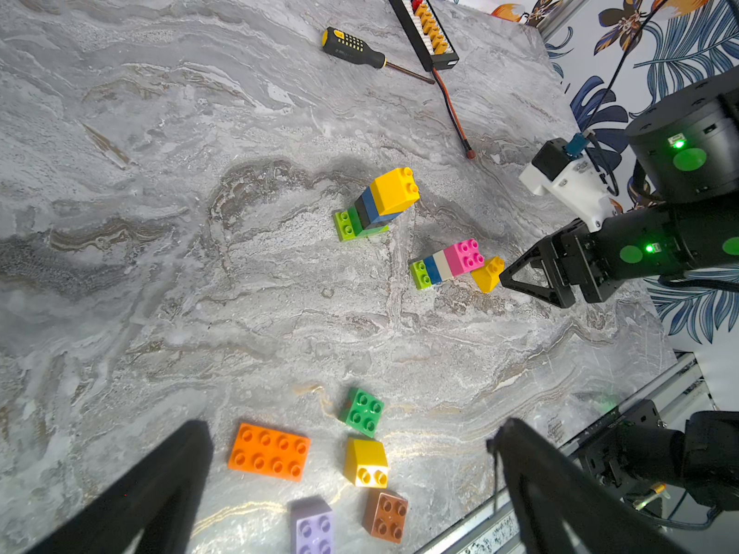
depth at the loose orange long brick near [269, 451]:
27 cm
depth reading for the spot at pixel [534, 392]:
43 cm
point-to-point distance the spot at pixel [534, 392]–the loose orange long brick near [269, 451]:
34 cm
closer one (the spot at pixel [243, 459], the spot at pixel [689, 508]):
The spot at pixel [243, 459]
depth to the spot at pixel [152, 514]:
7 cm
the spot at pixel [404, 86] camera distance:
46 cm
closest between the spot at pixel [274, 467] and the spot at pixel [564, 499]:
The spot at pixel [564, 499]
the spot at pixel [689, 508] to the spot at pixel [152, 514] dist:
60 cm
